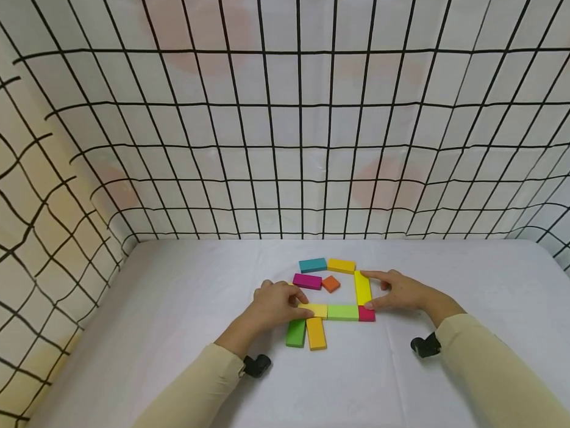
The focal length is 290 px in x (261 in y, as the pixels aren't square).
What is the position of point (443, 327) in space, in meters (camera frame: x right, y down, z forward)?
(0.240, 0.191, 0.427)

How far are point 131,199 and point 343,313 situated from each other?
20.76 inches

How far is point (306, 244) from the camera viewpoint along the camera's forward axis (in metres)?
0.713

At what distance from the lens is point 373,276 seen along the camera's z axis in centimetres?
59.3

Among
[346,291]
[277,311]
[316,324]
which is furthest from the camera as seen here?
[346,291]

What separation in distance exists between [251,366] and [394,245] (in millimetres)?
435

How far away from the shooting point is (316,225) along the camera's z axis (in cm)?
69.6

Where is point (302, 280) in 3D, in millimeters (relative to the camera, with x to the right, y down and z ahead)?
(39, 157, 627)

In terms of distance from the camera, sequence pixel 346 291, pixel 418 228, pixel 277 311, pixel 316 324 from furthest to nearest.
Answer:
pixel 418 228 → pixel 346 291 → pixel 316 324 → pixel 277 311

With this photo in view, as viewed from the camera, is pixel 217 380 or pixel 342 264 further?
pixel 342 264

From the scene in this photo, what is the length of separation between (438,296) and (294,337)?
0.265 meters

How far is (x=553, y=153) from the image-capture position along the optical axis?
52.5 cm

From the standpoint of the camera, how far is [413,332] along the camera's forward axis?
1.773ft

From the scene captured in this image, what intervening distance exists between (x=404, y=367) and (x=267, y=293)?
276 millimetres

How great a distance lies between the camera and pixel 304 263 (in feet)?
2.196

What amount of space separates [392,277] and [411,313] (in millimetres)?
87

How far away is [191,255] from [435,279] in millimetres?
553

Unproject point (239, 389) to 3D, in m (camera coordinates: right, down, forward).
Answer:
(-0.073, 0.313, 0.476)

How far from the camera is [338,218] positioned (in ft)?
2.247

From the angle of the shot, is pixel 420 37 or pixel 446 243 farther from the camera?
pixel 446 243

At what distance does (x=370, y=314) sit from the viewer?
0.561m

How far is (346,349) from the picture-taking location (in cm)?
52.0
